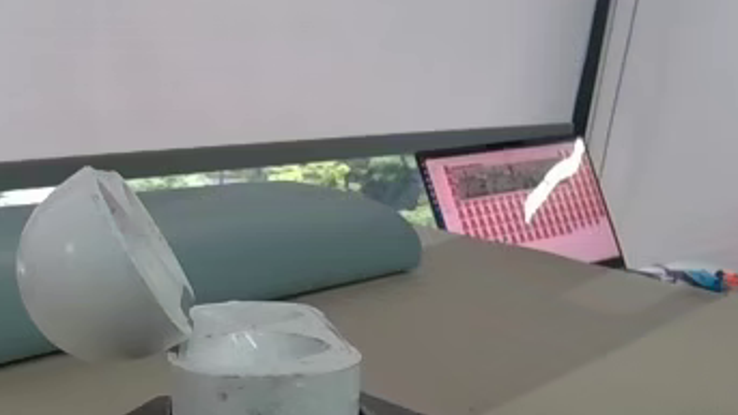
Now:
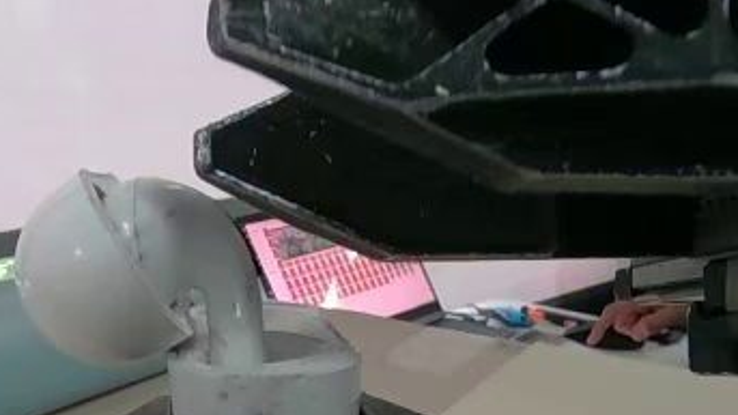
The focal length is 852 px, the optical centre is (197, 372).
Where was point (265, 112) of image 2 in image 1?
moved
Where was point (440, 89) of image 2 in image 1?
moved
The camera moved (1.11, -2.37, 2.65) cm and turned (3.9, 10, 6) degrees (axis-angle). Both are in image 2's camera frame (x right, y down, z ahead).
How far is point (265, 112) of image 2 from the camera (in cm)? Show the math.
In image 1: it moved, so can't triangulate
Depth by eye ~ 8.7 cm
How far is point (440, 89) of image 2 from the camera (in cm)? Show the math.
In image 1: it moved, so can't triangulate
Depth by eye ~ 6.2 cm
